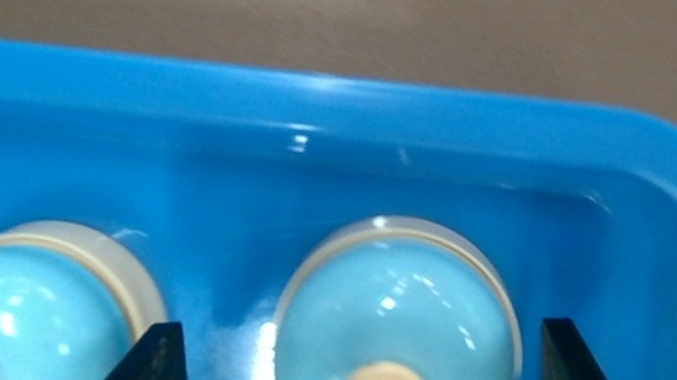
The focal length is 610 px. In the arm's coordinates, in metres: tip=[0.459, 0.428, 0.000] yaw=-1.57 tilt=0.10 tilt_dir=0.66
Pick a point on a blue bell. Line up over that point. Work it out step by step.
Blue bell: pixel (391, 358)
Going straight down, the gripper lands at: (362, 330)
Offset right in the picture ≈ 0.011 m
Offset up in the picture ≈ 0.007 m, after correcting for the viewing angle (in raw pixels, the point is below the landing spot)
Picture right, in the arm's axes = (cos(yaw), sin(yaw)) = (cos(-1.57), sin(-1.57)) = (0.001, -1.000)
Picture up, in the arm's axes = (-sin(yaw), cos(yaw)) = (1.000, 0.001)
Move = offset right × picture right + offset up × picture up = 0.011 × (0.001, -1.000) + 0.007 × (1.000, 0.001) = (0.007, -0.011) m
Goal = tip + move = (0.459, 0.428) + (0.007, -0.011) = (0.466, 0.417) m
Distance to move = √(0.007² + (-0.011)²) = 0.013 m
Already lined up (within 0.02 m)? 0.013 < 0.02, so yes
